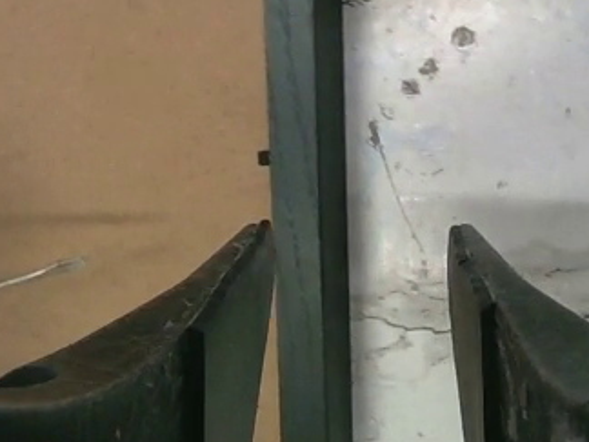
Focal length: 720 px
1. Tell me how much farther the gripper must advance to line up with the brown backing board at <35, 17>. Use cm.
~9.2 cm
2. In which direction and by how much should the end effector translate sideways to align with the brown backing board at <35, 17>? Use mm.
left 104 mm
